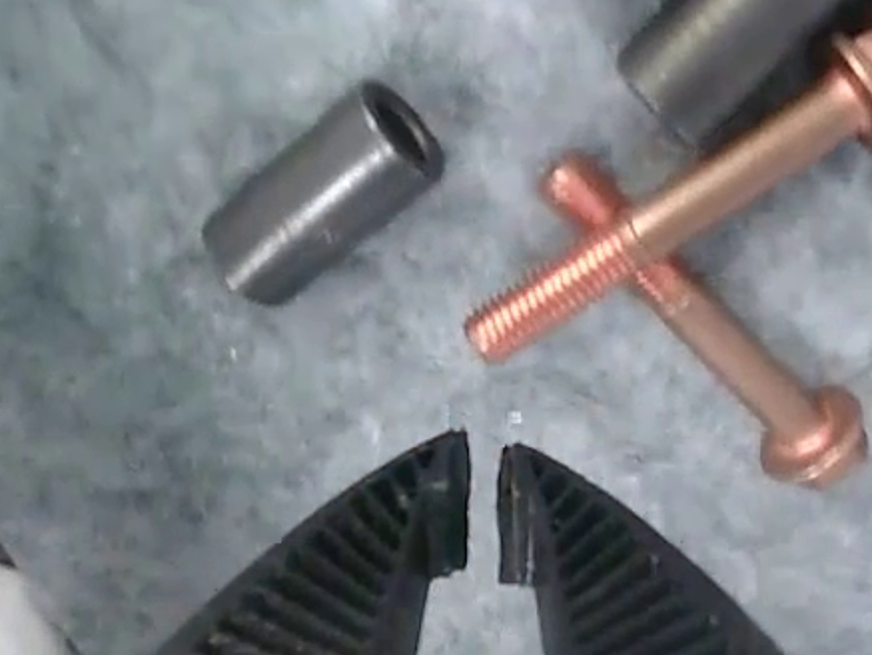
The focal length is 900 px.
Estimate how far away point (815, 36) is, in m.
0.128
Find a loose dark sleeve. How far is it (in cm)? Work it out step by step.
Location: (322, 190)
Opposite edges: (225, 276), (417, 117)
Apparent size = √((417 − 225)² + (276 − 117)²) = 249 px
Actual size ≈ 3.8 cm
Depth = focal length × actual size / apparent size = 900 × 3.8 / 249 = 13.7 cm
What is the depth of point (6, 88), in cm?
13.3
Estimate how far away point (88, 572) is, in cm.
18.1
